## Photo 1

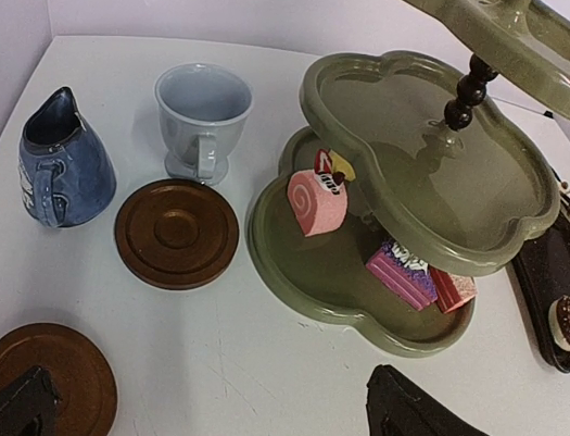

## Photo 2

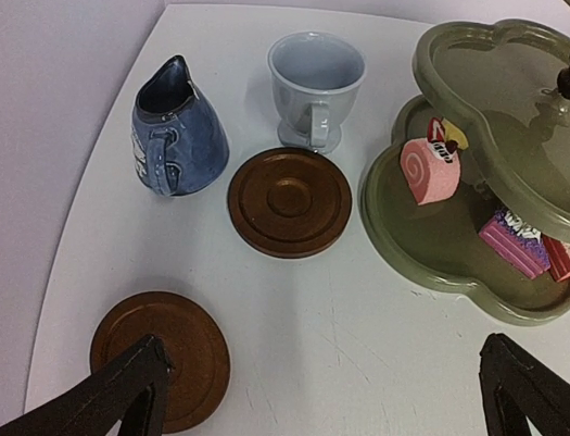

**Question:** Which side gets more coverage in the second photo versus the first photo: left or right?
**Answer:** left

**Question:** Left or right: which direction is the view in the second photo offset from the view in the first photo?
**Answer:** left

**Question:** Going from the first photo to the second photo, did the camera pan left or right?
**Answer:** left

